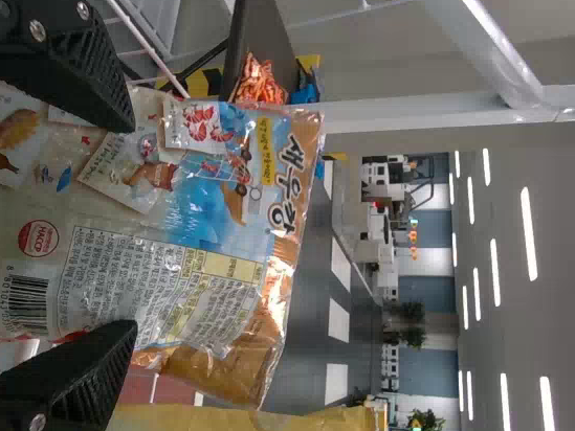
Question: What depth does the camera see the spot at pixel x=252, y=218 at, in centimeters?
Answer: approx. 20.7 centimeters

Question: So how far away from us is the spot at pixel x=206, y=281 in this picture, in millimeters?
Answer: approx. 193 millimeters

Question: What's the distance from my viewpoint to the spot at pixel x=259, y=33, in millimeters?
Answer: approx. 1230 millimeters

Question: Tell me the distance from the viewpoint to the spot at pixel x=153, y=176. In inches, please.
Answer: approx. 7.5 inches

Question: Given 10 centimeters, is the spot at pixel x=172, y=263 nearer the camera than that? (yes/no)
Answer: no

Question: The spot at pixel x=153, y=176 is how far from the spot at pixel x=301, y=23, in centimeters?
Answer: approx. 173.7 centimeters

